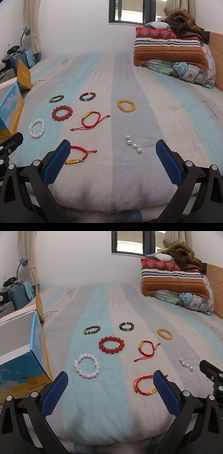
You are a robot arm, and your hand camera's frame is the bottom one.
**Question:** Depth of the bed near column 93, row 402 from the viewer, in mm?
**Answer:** 192mm

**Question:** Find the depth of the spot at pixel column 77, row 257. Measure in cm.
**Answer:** 89.1cm

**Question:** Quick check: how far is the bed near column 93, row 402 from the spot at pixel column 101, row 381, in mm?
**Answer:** 55mm

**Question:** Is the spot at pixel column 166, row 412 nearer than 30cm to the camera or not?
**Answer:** Yes

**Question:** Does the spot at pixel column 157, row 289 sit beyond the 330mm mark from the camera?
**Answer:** Yes

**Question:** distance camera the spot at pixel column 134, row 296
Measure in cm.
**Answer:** 84.6cm

